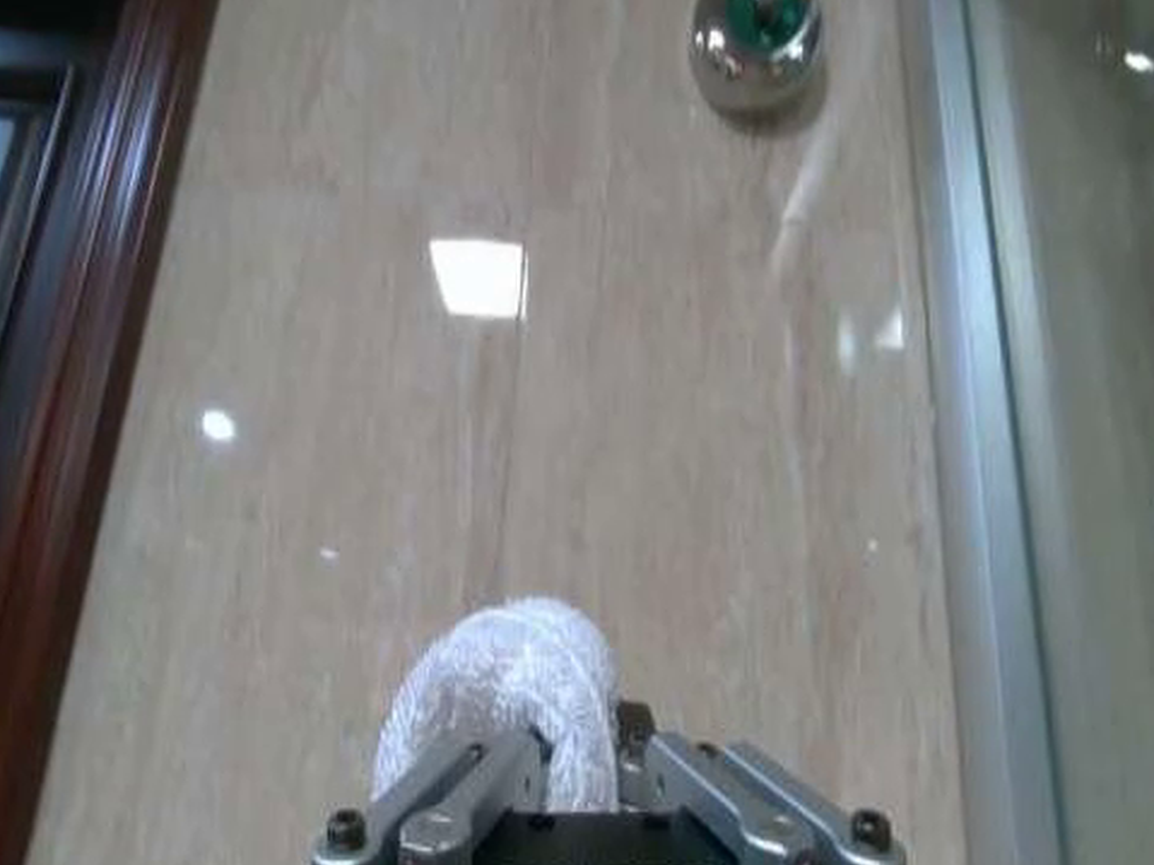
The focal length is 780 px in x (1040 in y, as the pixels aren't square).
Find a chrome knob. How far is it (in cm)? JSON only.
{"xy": [757, 34], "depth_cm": 50.8}
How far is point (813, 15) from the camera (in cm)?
50.9
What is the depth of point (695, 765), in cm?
15.7
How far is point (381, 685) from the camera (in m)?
0.425
